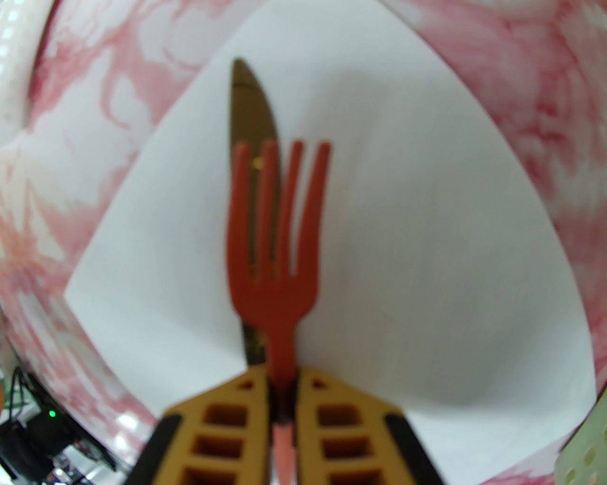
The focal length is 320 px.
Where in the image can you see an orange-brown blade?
(249, 109)

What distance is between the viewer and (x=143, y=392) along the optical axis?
14.5 cm

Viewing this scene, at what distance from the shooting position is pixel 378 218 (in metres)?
0.077

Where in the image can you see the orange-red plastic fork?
[277,246]

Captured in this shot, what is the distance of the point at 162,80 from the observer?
0.093 metres

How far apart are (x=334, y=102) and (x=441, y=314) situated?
0.205 feet

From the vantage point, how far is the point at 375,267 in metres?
0.080

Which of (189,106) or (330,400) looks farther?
(189,106)

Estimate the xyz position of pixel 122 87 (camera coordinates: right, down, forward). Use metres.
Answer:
(-0.063, -0.054, 0.100)

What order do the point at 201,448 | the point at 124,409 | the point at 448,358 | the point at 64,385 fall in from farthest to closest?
the point at 64,385 > the point at 124,409 > the point at 448,358 > the point at 201,448

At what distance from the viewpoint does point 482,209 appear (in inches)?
2.61

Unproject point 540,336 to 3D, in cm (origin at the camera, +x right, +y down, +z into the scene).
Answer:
(7.6, 3.2, 6.4)

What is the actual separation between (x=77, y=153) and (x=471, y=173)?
15.3 centimetres

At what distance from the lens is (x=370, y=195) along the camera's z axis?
0.252 feet

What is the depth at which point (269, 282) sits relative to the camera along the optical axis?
0.266 ft

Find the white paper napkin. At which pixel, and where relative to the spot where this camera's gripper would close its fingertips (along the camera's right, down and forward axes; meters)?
(427, 227), offset (0.033, -0.049, -0.017)

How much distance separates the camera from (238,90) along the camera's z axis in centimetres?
8.2

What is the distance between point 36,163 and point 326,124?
175 millimetres

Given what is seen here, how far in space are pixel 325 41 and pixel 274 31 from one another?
1.5 centimetres

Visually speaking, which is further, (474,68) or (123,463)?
(123,463)
